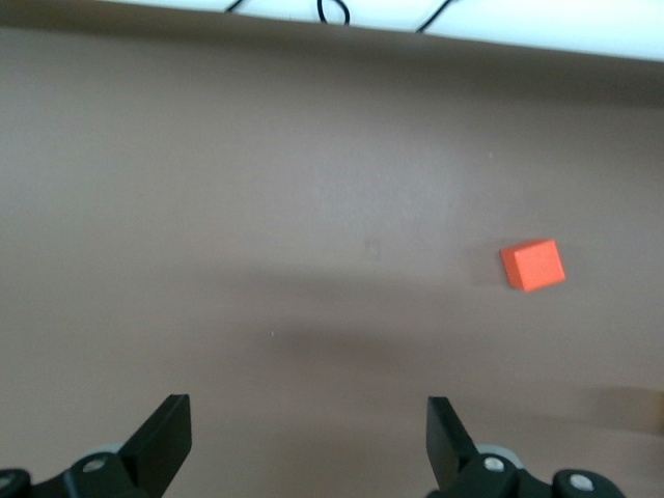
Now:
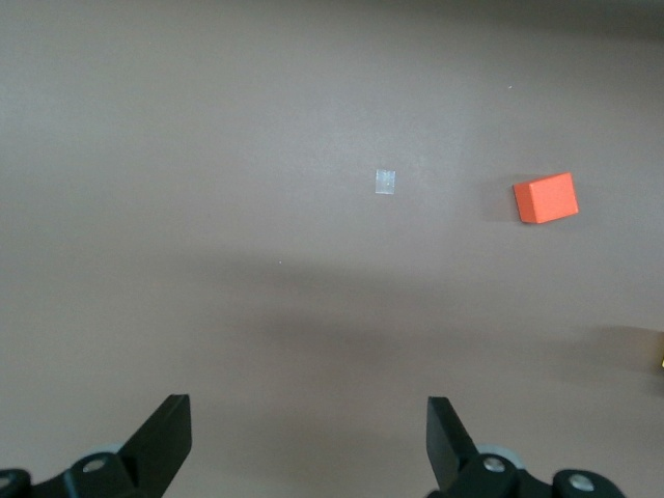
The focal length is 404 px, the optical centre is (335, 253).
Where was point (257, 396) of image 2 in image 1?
[253, 466]
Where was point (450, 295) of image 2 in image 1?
[442, 359]
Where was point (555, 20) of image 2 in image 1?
[530, 90]
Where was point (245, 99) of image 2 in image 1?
[233, 175]
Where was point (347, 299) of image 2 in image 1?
[339, 366]
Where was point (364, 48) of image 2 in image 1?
[346, 123]
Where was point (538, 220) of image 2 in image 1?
[526, 287]
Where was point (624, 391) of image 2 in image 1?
[627, 454]
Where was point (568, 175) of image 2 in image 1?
[551, 243]
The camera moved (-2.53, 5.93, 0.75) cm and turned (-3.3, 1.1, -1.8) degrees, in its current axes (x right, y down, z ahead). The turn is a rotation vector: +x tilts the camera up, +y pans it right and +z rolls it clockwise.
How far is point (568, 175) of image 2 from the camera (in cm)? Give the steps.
Match in image 1: (551, 243)
Lens distortion: small
With the camera's turn undone = (551, 243) rotated by (3.3, -1.1, 1.8) degrees = (542, 227)
Parallax in y = 227 - 175 = 52 px
Pixels from centre = 227 - 253 = -26 px
Depth = (focal length * move down - pixels from centre * move ahead) / parallax = (404 * 5.93 - (-26) * 0.75) / 52 = (2395.72 - (-19.5)) / 52 = 2415.22 / 52 = 46.4 cm
